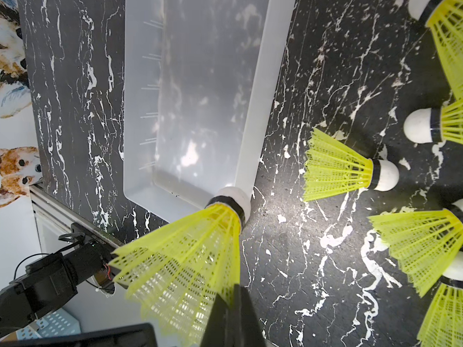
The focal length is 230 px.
- how far to strafe and how far to raise or lower to aim at the storage box at pixel (210,63)
In inches, please.
- 1.3 inches left and 2.6 inches up
- Forward distance along the approach axis, fingertips to the storage box at pixel (210,63), in inches?
- 9.5 inches
